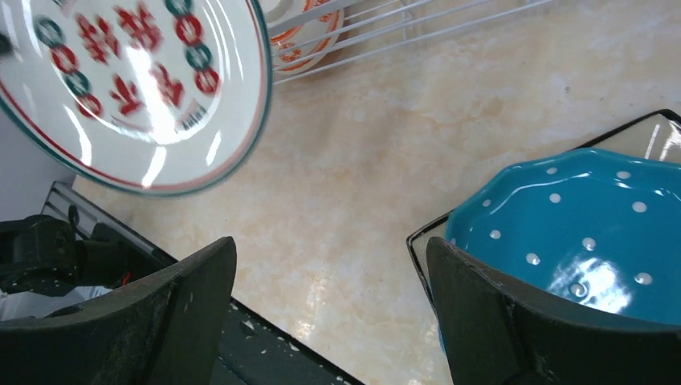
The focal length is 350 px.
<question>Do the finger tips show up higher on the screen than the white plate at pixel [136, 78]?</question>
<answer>No.</answer>
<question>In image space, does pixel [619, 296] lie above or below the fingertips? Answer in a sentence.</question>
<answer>In the shot, pixel [619, 296] is below the fingertips.</answer>
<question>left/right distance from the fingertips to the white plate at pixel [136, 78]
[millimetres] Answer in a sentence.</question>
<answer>In the left-right direction, the white plate at pixel [136, 78] is displaced from the claw by 139 millimetres to the left.</answer>
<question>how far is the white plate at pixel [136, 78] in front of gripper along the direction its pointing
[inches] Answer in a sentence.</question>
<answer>The remaining forward travel before the fingers are even with the white plate at pixel [136, 78] is 5.4 inches.</answer>
